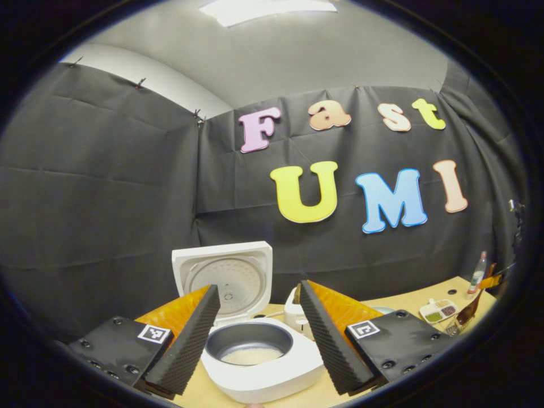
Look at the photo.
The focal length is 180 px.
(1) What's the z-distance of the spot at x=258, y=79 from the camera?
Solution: 2130mm
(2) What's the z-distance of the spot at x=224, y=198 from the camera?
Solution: 1061mm
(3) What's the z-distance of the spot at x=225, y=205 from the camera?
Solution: 1050mm
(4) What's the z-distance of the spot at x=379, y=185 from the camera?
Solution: 746mm
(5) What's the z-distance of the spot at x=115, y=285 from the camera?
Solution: 495mm
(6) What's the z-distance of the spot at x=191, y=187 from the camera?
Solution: 1126mm
